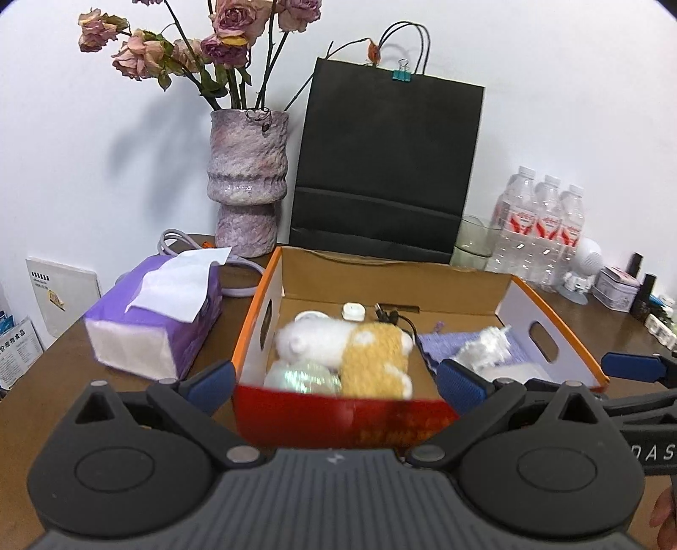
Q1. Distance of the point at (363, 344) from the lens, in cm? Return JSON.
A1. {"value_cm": 26}

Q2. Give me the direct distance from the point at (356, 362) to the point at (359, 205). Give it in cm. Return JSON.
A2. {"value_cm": 28}

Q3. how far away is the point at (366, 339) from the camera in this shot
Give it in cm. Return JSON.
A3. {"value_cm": 26}

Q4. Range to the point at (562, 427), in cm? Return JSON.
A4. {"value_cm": 6}

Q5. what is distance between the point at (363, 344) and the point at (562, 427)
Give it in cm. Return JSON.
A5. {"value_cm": 20}

